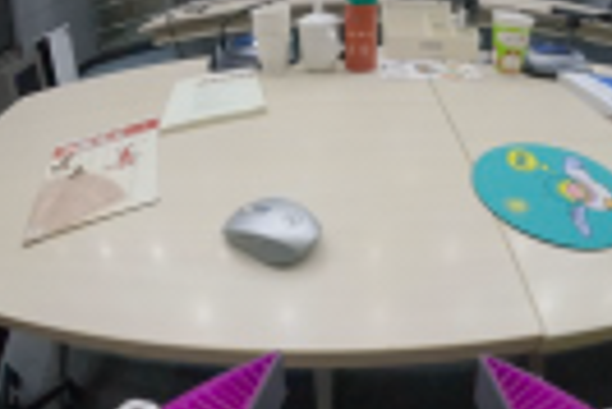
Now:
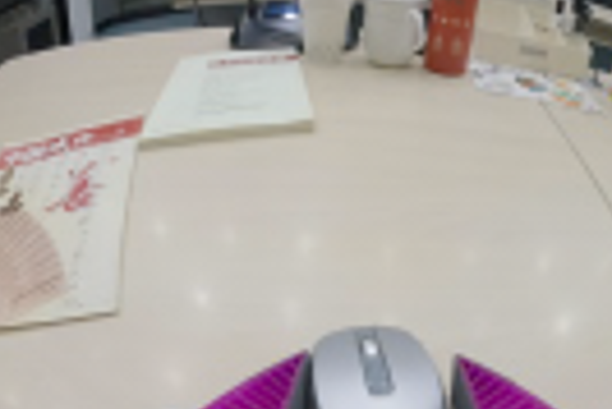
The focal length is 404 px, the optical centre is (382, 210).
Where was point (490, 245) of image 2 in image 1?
[361, 154]
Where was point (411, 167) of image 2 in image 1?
[323, 124]
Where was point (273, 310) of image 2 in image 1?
[241, 188]
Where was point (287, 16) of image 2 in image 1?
[253, 43]
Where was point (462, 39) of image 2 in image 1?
[368, 45]
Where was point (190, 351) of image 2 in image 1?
[199, 208]
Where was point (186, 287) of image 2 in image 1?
[196, 186]
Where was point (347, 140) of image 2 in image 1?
[286, 115]
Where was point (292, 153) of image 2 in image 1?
[253, 126]
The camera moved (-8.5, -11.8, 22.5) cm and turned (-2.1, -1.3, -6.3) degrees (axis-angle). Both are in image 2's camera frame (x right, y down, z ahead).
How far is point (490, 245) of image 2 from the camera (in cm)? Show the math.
Match in image 1: (361, 154)
Lens distortion: small
With the camera's turn undone = (361, 154) rotated by (2.1, 1.3, 6.3) degrees = (377, 137)
Parallax in x = 377 - 490 = -113 px
Pixels from centre = 377 - 382 = -5 px
Depth = (focal length · move right - pixels from centre · move ahead) / parallax = (404 · (-8.5) - (-5) · 22.5) / (-113) = (-3434 - (-112.5)) / (-113) = -3321.5 / (-113) = 29.4 cm
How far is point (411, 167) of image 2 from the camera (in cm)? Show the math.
Match in image 1: (323, 124)
Lens distortion: small
With the camera's turn undone = (323, 124) rotated by (2.1, 1.3, 6.3) degrees = (342, 103)
Parallax in x = 342 - 411 = -69 px
Pixels from centre = 342 - 382 = -40 px
Depth = (focal length · move right - pixels from centre · move ahead) / parallax = (404 · (-8.5) - (-40) · 22.5) / (-69) = (-3434 - (-900)) / (-69) = -2534 / (-69) = 36.7 cm
